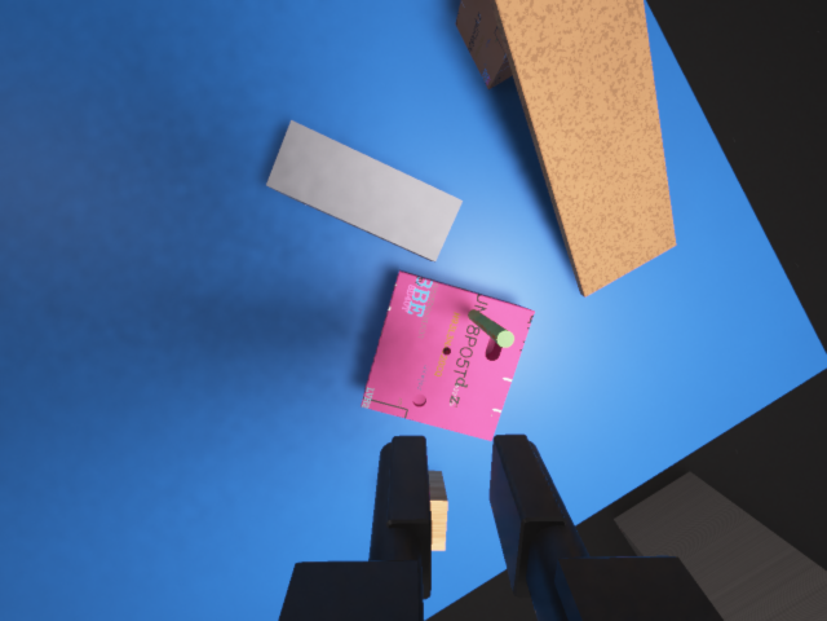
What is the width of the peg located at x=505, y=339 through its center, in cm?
0.6
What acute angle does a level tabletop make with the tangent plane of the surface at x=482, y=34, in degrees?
90
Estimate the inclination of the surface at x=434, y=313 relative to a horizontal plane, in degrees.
0
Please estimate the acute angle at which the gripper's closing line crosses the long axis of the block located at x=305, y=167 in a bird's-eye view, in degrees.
24
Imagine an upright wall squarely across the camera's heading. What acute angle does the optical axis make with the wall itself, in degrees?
8
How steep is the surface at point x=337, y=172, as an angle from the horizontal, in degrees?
0
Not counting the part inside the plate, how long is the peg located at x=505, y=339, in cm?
6.1
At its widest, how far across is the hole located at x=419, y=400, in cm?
0.7
